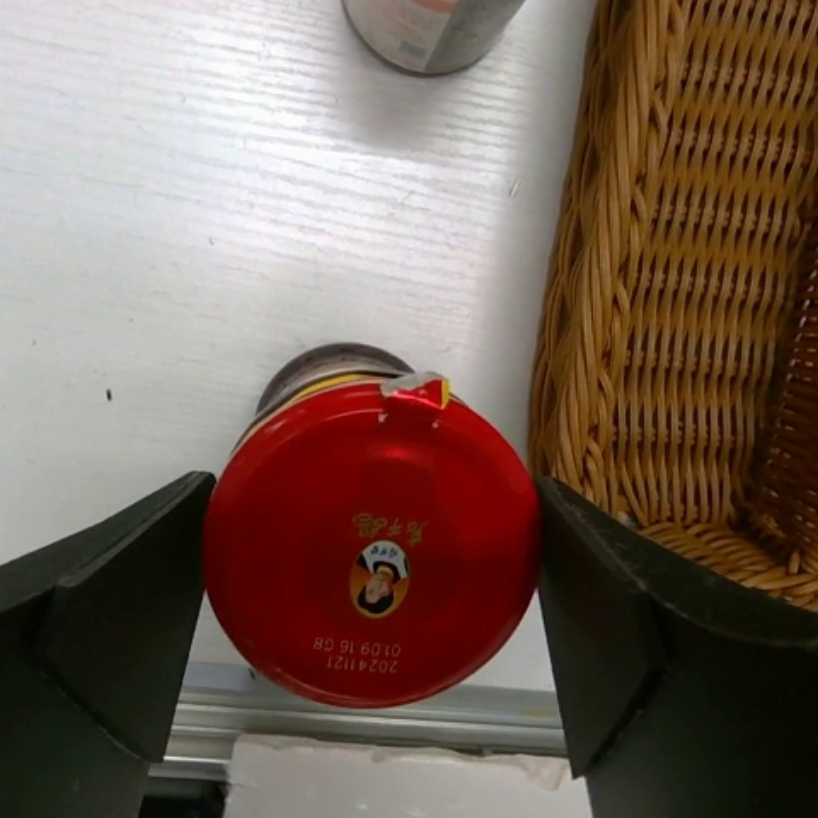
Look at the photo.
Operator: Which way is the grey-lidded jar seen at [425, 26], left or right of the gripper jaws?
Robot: right
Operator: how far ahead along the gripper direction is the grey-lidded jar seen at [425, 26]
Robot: 130 millimeters
